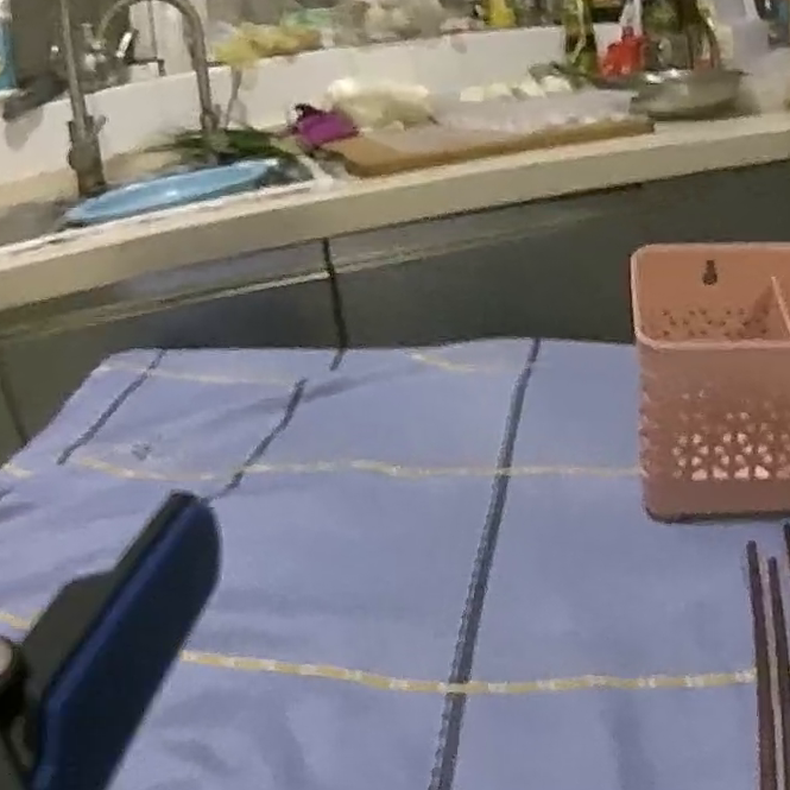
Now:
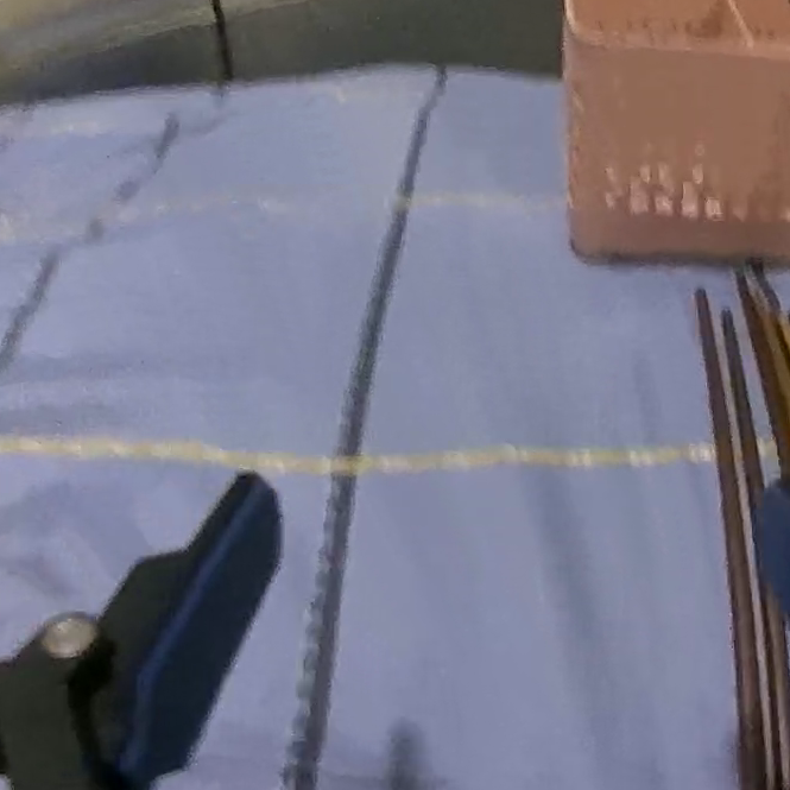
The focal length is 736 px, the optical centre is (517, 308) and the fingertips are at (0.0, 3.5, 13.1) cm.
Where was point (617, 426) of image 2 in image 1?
[677, 656]
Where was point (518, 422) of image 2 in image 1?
[598, 655]
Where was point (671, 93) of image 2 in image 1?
[723, 384]
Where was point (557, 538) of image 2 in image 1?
[626, 744]
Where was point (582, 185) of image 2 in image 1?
[653, 462]
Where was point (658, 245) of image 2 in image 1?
[717, 506]
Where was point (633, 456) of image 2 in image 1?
[688, 680]
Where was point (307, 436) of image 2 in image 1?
[427, 665]
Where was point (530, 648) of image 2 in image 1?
out of view
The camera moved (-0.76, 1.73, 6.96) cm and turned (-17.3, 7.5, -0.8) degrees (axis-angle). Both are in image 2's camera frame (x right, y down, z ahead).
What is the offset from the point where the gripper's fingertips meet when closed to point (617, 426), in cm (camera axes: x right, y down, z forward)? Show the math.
In image 1: (677, 656)
Lens distortion: too large to triangulate
Depth ≈ 25.0 cm
Right of the camera = (x − centre x) × depth / focal length = (617 − 517) × 25.0 / 736 = 3.4 cm
Down from the camera = (y − centre y) × depth / focal length = (426 − 308) × 25.0 / 736 = 4.0 cm
Offset = (right, down, depth) − fingertips = (3.4, 4.0, 25.0) − (0.0, 3.5, 13.1) = (3.4, 0.5, 11.9) cm
Would closing now pinch that exact spot? no
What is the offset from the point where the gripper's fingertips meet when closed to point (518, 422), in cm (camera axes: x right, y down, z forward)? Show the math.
In image 1: (598, 655)
Lens distortion: too large to triangulate
Depth ≈ 25.0 cm
Right of the camera = (x − centre x) × depth / focal length = (518 − 517) × 25.0 / 736 = 0.0 cm
Down from the camera = (y − centre y) × depth / focal length = (422 − 308) × 25.0 / 736 = 3.9 cm
Offset = (right, down, depth) − fingertips = (0.0, 3.9, 25.0) − (0.0, 3.5, 13.1) = (0.0, 0.4, 11.9) cm
Would closing now pinch that exact spot? no
